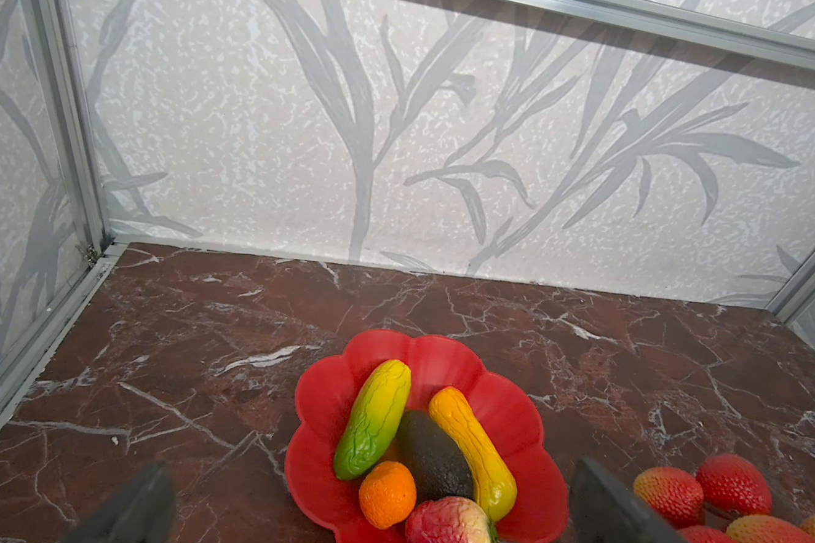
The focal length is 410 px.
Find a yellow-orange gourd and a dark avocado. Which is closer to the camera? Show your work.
Yellow-orange gourd: at (448, 407), depth ≈ 42.1 cm
Dark avocado: at (428, 451), depth ≈ 37.3 cm
Comparison: 37.3 < 42.1
Closer to the camera: dark avocado
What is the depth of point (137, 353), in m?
0.457
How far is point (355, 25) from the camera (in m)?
0.513
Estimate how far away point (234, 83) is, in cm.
53.8
